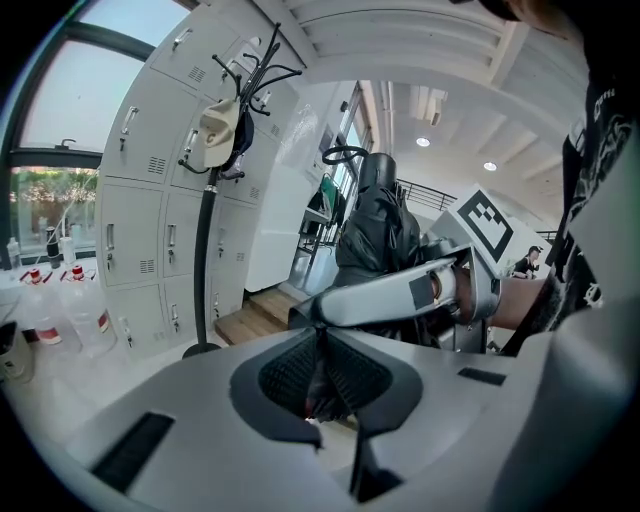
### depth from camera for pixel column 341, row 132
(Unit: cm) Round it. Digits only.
275

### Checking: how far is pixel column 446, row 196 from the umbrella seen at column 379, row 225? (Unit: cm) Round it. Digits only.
748

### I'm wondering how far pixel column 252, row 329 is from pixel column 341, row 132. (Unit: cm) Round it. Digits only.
382

